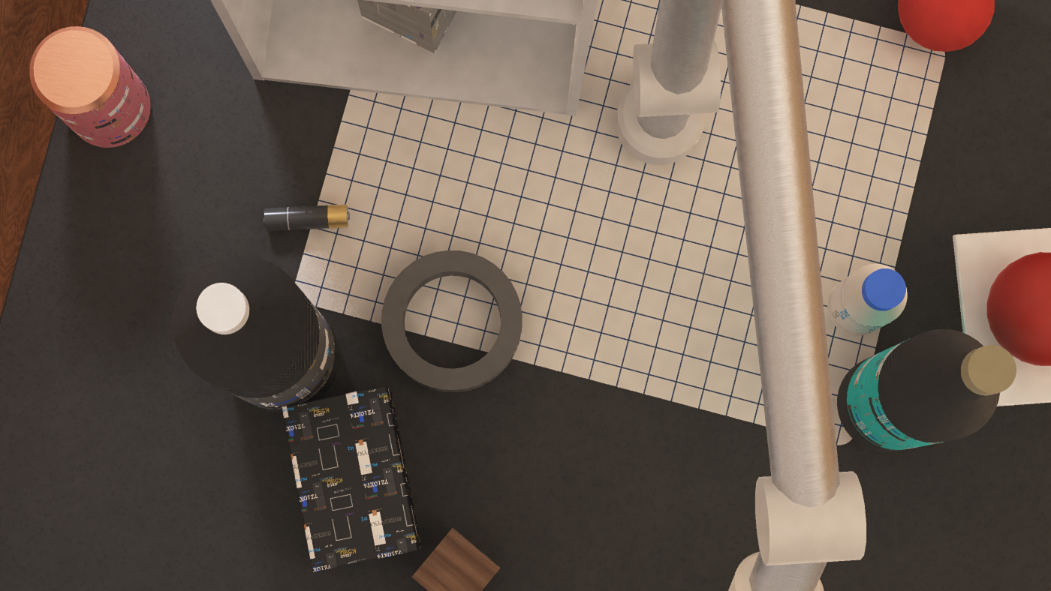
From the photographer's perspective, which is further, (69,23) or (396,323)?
(69,23)

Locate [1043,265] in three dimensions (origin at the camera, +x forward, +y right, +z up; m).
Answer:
(1.255, 0.372, 0.021)

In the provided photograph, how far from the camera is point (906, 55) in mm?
1411

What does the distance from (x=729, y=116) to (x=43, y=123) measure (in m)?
0.700

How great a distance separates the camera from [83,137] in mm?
1366

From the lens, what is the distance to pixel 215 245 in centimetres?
138.4

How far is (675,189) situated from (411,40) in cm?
24.1

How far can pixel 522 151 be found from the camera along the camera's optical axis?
4.581ft

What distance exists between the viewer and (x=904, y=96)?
1.407 m

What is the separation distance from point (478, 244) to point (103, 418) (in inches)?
12.72

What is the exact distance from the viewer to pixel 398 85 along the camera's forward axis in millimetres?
1394

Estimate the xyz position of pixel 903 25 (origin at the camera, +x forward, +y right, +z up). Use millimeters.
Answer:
(1385, 299, 214)

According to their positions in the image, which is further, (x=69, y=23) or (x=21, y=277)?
(x=69, y=23)

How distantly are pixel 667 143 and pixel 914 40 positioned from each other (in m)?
0.217

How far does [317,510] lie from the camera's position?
1287 millimetres

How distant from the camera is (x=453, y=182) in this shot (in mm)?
1392

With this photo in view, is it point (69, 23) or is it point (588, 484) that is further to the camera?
point (69, 23)
